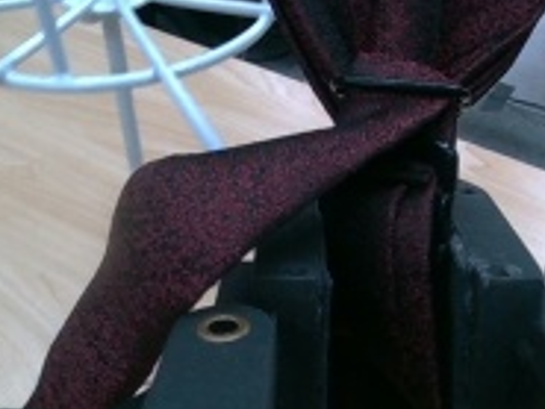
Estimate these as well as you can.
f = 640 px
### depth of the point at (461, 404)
7.9 cm.

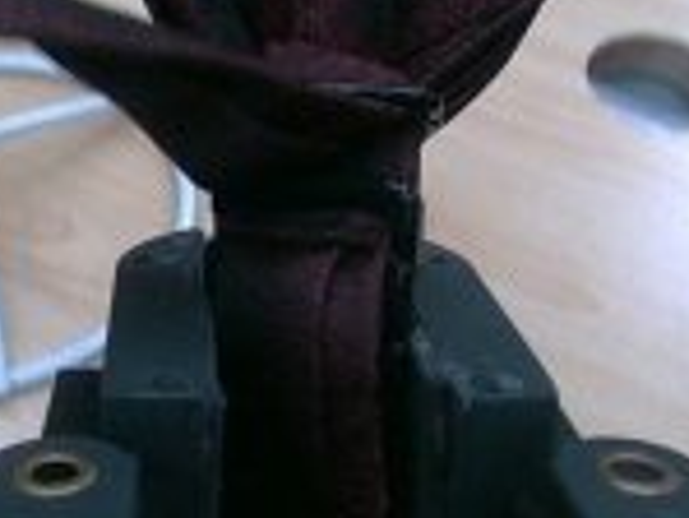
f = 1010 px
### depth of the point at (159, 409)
7.3 cm.

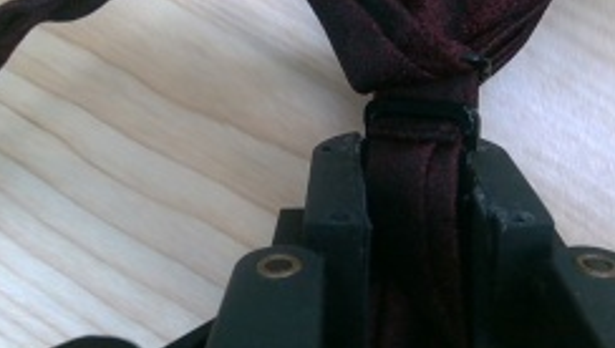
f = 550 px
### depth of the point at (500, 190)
7.8 cm.

